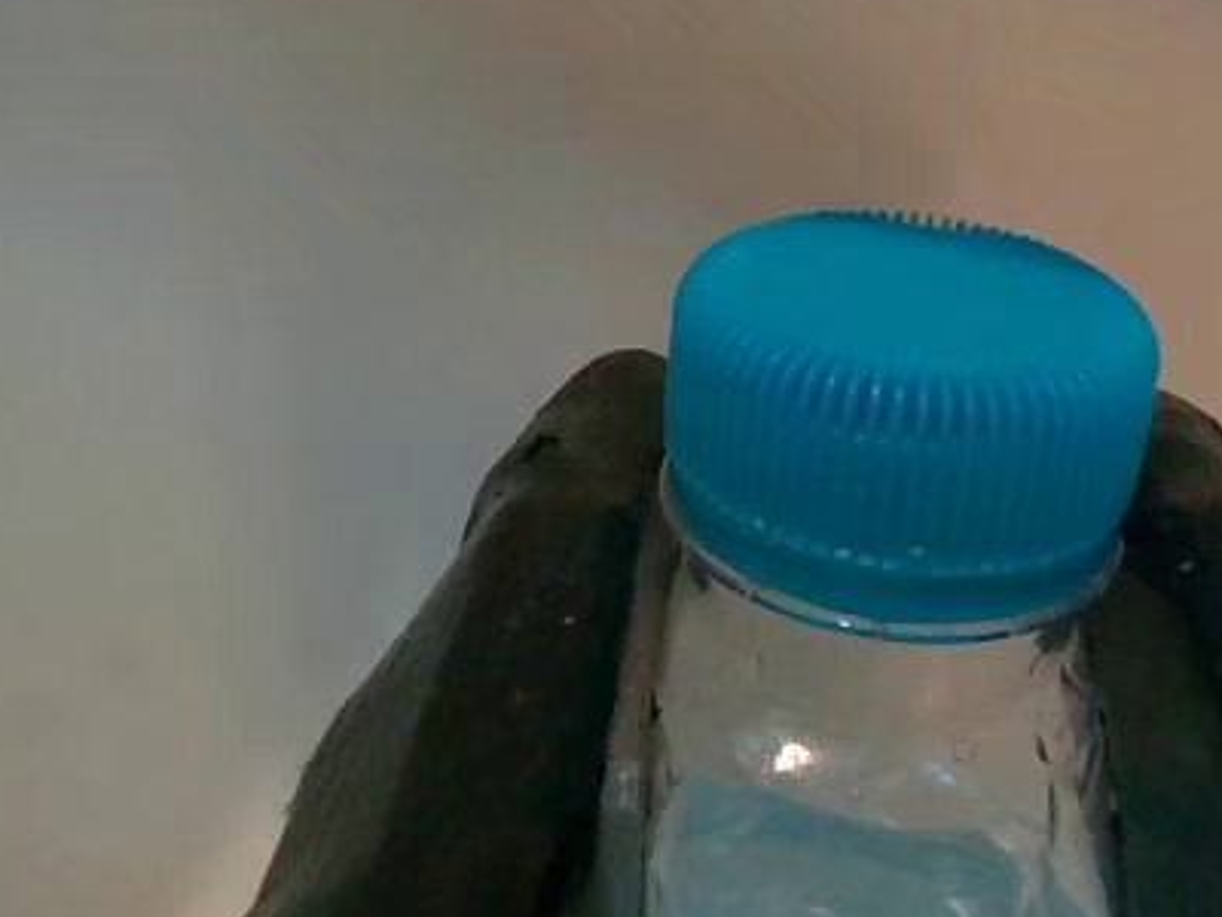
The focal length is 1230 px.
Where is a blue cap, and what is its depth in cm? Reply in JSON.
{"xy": [914, 401], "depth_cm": 6.5}
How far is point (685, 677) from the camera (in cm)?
7.4
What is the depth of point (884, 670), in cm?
7.0
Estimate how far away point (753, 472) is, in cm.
6.8
